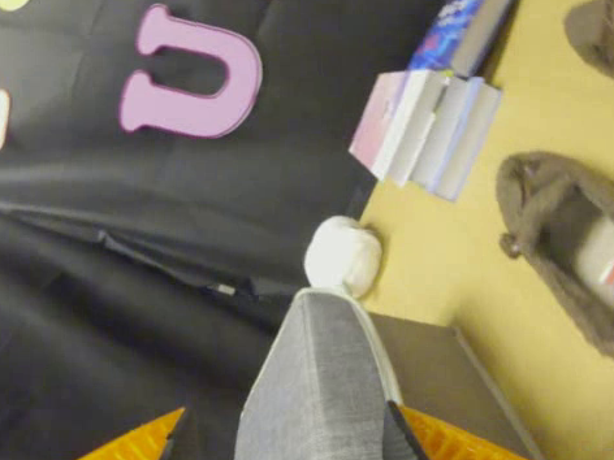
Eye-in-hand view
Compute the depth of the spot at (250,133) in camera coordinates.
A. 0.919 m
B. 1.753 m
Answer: A.
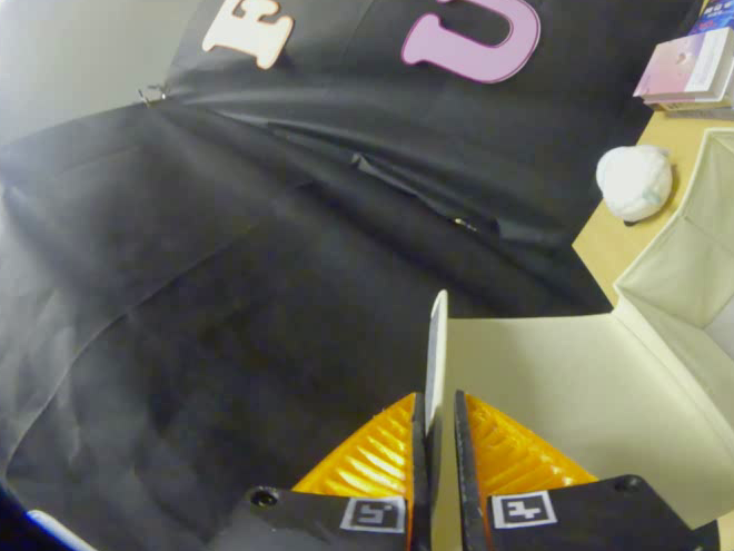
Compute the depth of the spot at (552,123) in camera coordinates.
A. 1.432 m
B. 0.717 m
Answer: B.
